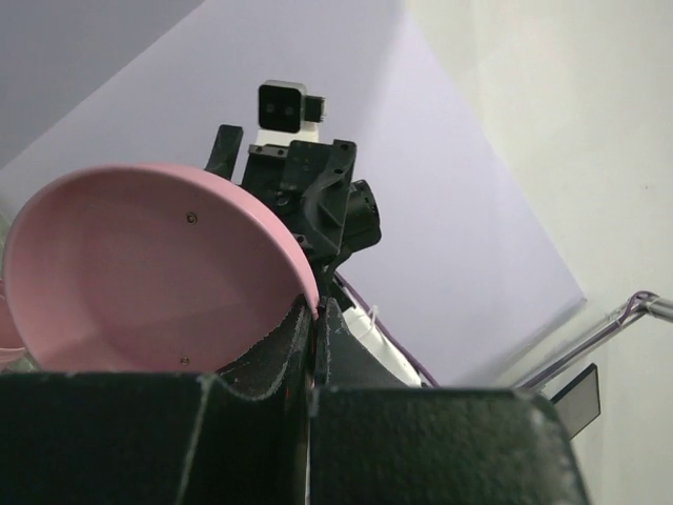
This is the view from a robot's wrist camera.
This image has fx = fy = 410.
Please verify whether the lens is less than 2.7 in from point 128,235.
no
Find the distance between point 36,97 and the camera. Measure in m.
0.724 m from the camera.
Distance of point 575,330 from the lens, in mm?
942 mm.
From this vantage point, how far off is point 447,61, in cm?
About 85.1 cm from the camera.
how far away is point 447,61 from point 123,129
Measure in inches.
That's roughly 26.7 in.
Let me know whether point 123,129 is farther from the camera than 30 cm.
yes
